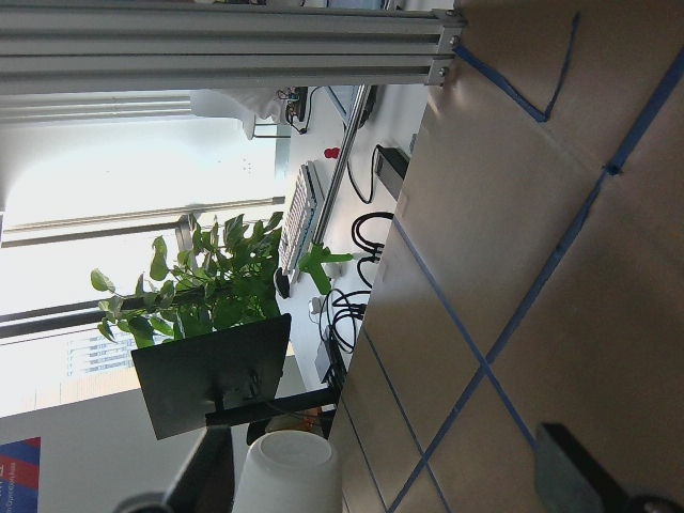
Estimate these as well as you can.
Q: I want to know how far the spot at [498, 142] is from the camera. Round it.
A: approx. 46 centimetres
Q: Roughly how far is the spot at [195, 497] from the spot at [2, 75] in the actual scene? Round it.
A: approx. 38 centimetres
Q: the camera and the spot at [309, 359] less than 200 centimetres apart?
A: yes
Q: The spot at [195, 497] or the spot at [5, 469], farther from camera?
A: the spot at [5, 469]
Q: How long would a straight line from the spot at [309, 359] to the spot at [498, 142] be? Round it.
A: approx. 114 centimetres
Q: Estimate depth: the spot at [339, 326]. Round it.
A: approx. 118 centimetres
